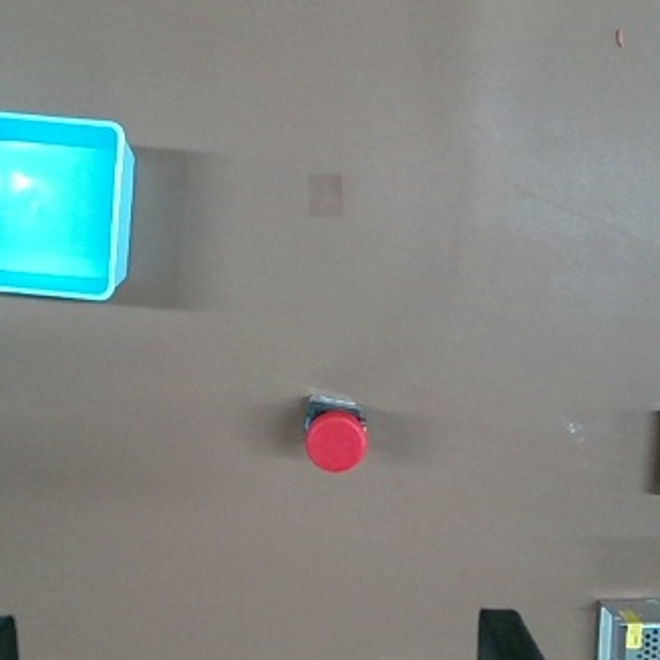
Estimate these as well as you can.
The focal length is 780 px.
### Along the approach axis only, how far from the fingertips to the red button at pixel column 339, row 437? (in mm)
Around 326mm

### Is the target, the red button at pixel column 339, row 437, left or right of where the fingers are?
Right

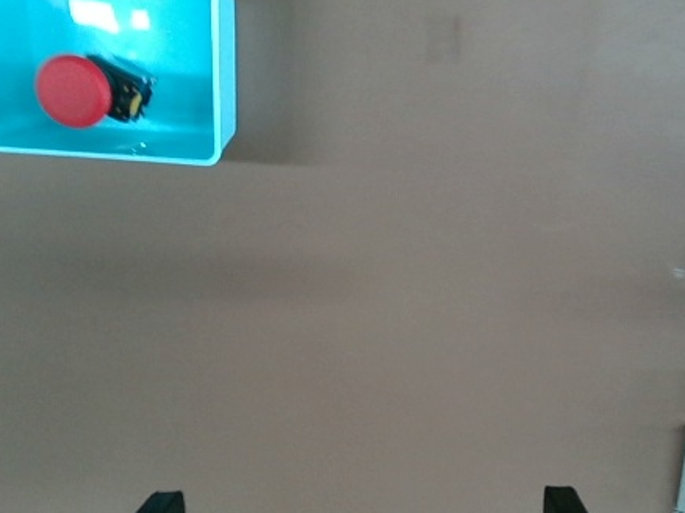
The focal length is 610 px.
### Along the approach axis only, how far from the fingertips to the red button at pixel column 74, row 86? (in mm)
Around 170mm

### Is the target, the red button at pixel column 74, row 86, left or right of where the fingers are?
Left

